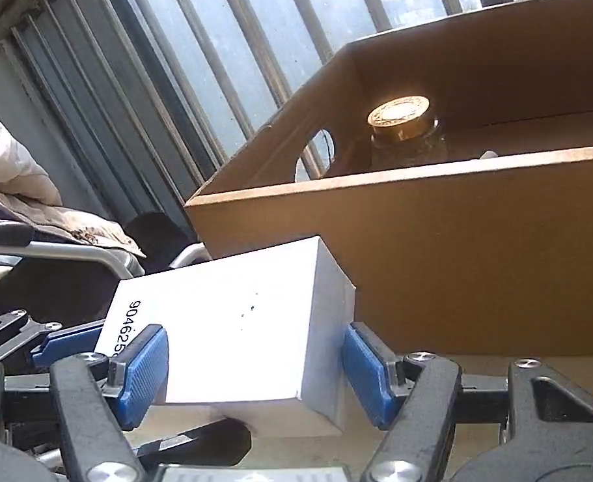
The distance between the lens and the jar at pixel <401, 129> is 35.9 cm.
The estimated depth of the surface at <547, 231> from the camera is 17.8 cm.
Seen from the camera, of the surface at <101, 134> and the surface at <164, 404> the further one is the surface at <101, 134>.
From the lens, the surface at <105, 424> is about 6.8 cm away.
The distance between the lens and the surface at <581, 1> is 31.7 cm.
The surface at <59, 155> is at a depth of 147.6 cm.
